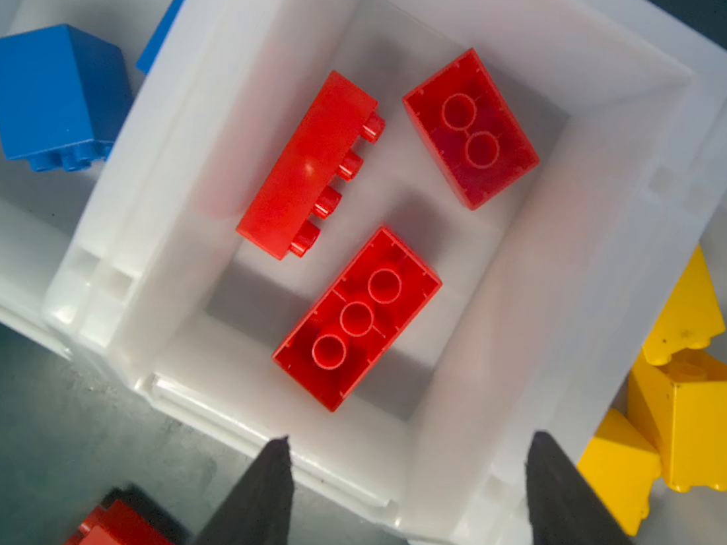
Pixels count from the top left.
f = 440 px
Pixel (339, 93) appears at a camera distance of 15.0cm.
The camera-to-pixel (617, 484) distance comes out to 17.4cm.
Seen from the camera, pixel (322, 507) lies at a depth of 22.0cm.
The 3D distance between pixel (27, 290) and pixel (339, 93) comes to 12.2cm.
